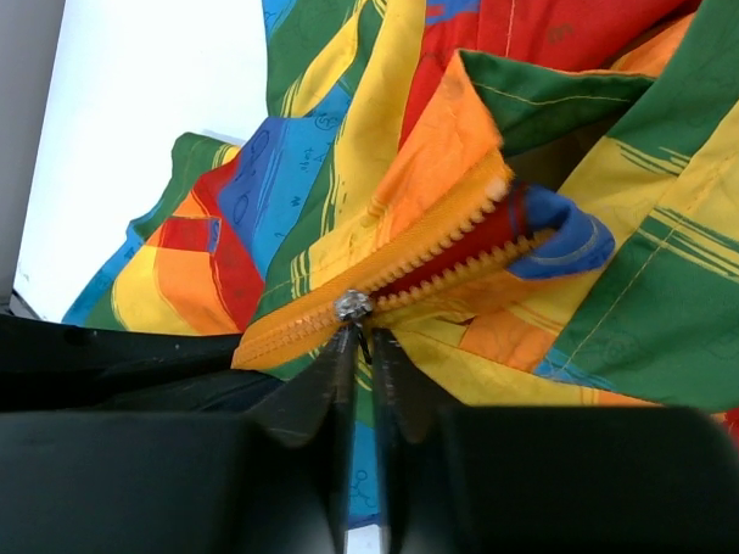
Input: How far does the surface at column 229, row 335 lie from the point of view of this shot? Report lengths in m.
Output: 0.182m.
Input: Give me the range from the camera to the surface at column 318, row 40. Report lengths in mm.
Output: 277mm.
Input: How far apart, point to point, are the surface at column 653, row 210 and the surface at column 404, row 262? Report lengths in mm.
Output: 70mm.
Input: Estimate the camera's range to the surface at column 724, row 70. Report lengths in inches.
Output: 4.6in.
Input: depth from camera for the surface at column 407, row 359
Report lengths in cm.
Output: 11.0cm.
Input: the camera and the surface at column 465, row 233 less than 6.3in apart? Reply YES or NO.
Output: YES.
